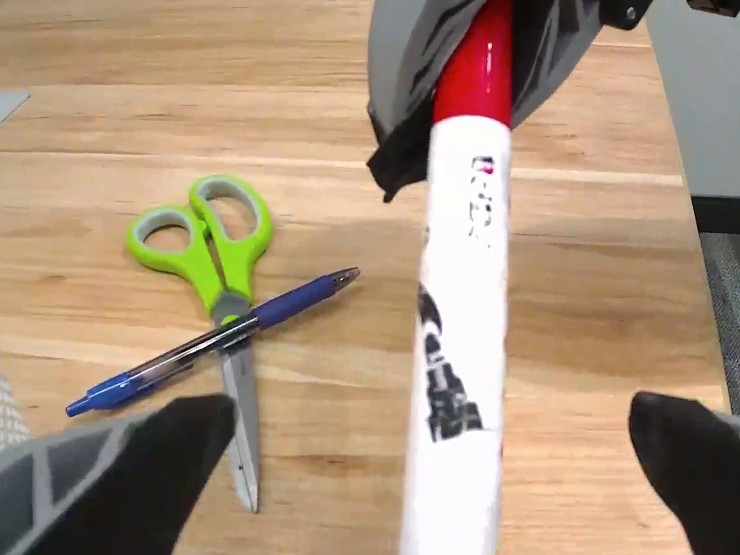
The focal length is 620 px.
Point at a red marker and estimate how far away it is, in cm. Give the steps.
Location: (456, 412)
Edges: (416, 327), (505, 331)
Size in the image = √((505 − 416)² + (331 − 327)²) = 89 px
Real size ≈ 1.6 cm
Depth = focal length × real size / size in the image = 620 × 1.6 / 89 = 11.1 cm
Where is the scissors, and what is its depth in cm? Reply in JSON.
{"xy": [217, 263], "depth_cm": 32.4}
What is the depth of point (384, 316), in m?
0.30
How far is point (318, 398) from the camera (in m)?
0.26
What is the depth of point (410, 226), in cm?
34.8
